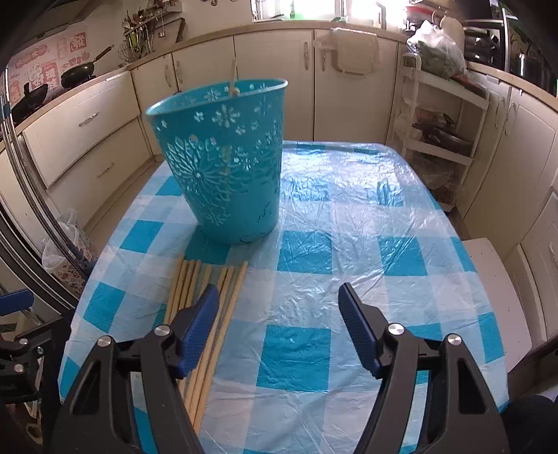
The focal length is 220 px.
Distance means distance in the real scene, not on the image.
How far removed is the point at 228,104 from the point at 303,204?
17.6cm

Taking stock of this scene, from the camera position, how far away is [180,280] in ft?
0.658

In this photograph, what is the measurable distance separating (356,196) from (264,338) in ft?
0.712

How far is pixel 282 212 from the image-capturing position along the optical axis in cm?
26.8

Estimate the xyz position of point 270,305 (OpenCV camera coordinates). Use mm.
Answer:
(-8, 64, 184)

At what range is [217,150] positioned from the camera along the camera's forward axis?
142 mm

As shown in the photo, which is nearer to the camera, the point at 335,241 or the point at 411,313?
the point at 411,313

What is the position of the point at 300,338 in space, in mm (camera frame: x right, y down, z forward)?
(17, 86, 161)

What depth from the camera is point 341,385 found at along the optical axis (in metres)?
0.128

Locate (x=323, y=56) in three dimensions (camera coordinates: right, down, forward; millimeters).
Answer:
(186, -749, 665)

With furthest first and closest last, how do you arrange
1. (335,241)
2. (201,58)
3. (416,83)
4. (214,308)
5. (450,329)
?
(201,58) > (416,83) > (335,241) > (450,329) > (214,308)

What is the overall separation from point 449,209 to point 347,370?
1024 mm

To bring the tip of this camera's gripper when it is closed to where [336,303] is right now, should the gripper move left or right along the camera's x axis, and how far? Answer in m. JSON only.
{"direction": "right", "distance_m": 0.050}

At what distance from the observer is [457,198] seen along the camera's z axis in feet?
2.393

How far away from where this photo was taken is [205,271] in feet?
0.689

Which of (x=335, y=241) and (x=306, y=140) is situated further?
(x=306, y=140)

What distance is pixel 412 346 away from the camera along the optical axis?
6.0cm

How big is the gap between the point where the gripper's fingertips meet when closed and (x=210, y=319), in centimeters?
4.7

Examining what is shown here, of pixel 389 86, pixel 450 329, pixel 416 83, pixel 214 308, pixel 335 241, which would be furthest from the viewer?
pixel 389 86

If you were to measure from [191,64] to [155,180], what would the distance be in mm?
901

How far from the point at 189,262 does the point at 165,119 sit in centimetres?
14.8

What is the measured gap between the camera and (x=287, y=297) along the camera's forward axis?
7.44 inches

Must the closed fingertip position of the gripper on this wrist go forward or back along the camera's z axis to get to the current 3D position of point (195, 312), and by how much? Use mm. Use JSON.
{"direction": "back", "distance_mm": 42}

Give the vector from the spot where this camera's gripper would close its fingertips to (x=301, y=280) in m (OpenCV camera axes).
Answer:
(0.020, 0.008, 0.071)

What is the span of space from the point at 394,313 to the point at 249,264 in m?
0.149

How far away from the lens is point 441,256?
197 mm

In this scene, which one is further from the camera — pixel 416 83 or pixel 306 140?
pixel 306 140
